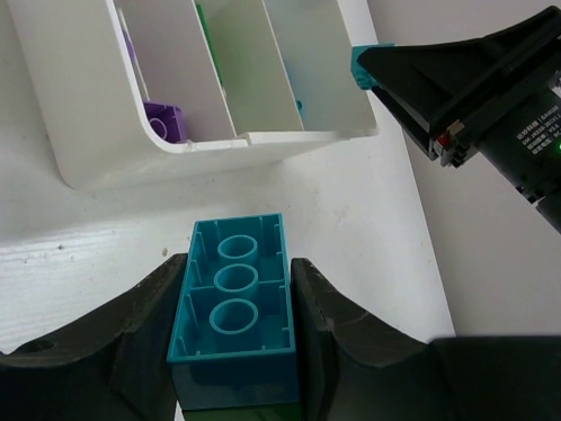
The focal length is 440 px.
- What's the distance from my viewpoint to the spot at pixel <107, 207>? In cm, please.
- 25.8 cm
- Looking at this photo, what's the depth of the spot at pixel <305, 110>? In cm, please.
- 41.9 cm
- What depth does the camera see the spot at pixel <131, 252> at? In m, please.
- 0.264 m
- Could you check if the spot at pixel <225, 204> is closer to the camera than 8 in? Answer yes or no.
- No
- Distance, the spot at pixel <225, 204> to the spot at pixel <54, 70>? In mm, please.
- 161 mm
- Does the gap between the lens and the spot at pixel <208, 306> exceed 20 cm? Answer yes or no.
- No
